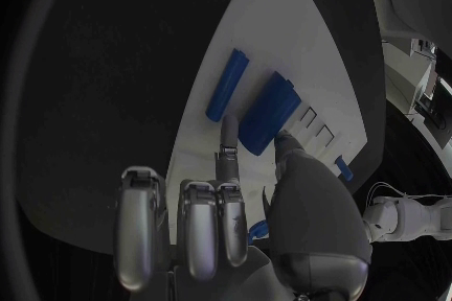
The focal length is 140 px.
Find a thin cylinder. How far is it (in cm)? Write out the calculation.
Pixel: (227, 86)
Endpoints: (210, 119), (242, 53)
Size in the image = √((242 - 210)² + (119 - 53)²) = 73 px
Real size ≈ 5.0 cm
Distance from the camera = focal length × real size / size in the image = 140 × 5.0 / 73 = 9.6 cm
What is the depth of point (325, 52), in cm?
11.9
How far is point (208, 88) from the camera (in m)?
0.11
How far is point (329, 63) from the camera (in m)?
0.13
